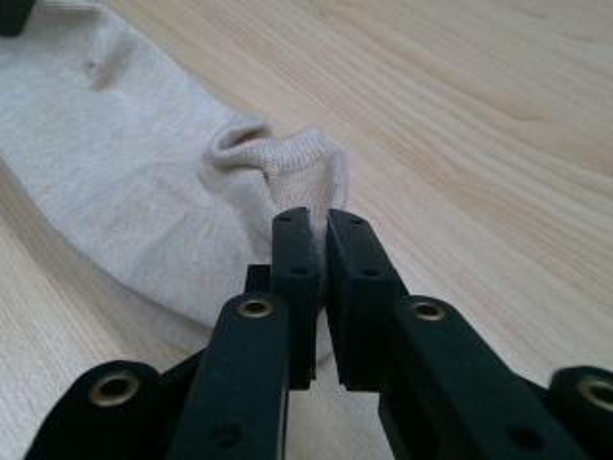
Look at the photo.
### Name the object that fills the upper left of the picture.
It is a light beige sock.

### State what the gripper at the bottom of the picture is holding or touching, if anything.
The edge of a beige sock.

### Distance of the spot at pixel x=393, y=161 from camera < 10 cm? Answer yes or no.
no

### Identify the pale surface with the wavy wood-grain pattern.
A light wooden tabletop or floor.

